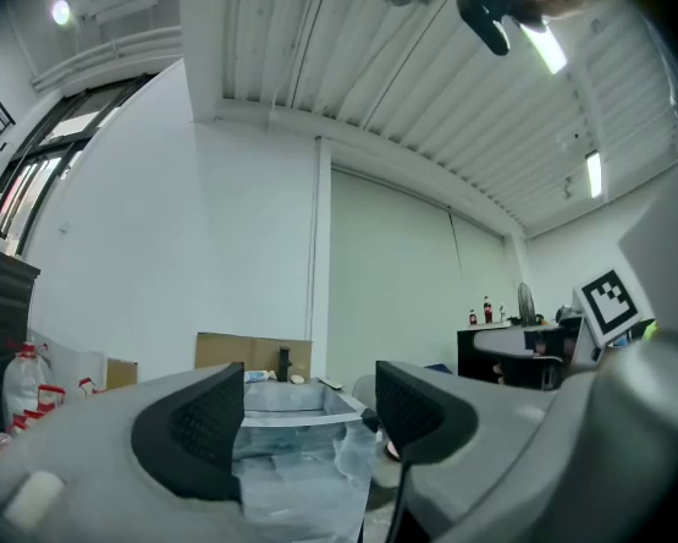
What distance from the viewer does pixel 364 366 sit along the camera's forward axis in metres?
1.290

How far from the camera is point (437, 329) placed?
167.4 centimetres

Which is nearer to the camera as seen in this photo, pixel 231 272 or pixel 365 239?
pixel 231 272

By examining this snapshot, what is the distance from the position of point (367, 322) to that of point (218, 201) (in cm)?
136.9

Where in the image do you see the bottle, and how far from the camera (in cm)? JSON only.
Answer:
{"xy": [259, 377], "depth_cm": 72.5}

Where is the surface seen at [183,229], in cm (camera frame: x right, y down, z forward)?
(-93.4, -26.5, 88.7)

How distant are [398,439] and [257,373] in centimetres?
87.3

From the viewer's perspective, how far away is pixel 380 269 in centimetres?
157.6

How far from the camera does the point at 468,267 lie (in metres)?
2.164

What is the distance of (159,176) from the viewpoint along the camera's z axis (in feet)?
2.889

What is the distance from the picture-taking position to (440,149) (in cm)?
182.4

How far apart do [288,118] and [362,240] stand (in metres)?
1.294

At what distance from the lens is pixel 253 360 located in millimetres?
830

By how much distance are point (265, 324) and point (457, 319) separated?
1.929 meters

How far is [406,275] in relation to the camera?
5.506ft

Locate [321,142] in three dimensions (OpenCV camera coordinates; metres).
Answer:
(-0.134, -1.181, 1.491)

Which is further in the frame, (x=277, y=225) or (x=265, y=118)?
(x=265, y=118)

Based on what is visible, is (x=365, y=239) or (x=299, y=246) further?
(x=365, y=239)
